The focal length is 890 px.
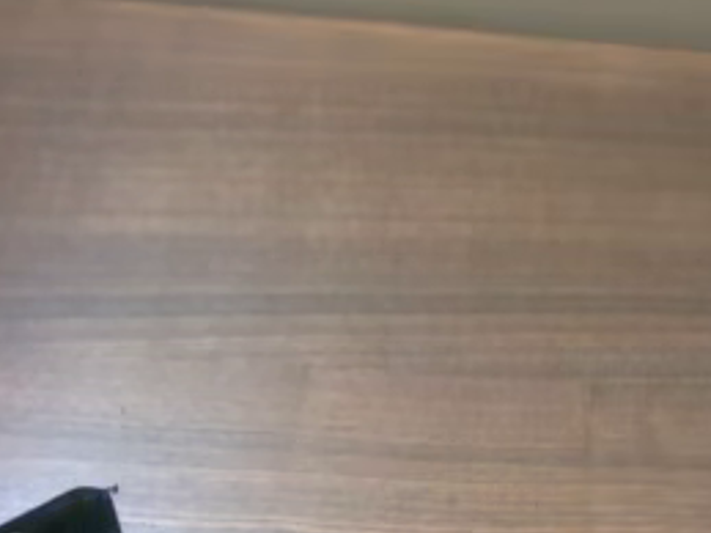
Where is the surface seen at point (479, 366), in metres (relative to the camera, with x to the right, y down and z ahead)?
(0.073, 0.059, 0.525)

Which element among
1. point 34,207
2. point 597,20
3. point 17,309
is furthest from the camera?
point 597,20

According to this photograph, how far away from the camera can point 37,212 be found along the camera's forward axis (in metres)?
0.602

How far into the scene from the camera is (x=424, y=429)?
20.01 inches

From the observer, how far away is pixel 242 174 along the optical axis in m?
0.608

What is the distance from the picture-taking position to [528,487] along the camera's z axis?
1.594 ft

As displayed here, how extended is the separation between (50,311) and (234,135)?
158mm

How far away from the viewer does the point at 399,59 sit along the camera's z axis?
0.655 metres

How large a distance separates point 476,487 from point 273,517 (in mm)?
107

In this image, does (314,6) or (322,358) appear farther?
(314,6)

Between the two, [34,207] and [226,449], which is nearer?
[226,449]

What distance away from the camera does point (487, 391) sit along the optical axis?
517mm

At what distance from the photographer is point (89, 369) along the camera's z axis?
1.787 feet

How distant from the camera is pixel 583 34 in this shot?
2.181ft

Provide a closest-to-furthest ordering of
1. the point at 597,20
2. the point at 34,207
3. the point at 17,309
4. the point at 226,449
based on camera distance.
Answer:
the point at 226,449
the point at 17,309
the point at 34,207
the point at 597,20

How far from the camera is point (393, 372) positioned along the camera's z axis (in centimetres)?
52.8

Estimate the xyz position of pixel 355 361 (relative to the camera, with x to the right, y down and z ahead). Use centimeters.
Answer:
(0.2, 5.5, 53.4)

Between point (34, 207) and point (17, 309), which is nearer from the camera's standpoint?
point (17, 309)

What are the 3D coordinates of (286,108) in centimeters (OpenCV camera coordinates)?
(-4.4, -10.9, 63.6)

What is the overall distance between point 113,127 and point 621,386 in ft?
1.222

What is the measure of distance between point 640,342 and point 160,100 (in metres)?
0.362

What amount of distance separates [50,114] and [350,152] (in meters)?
0.199

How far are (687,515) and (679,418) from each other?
0.184 feet
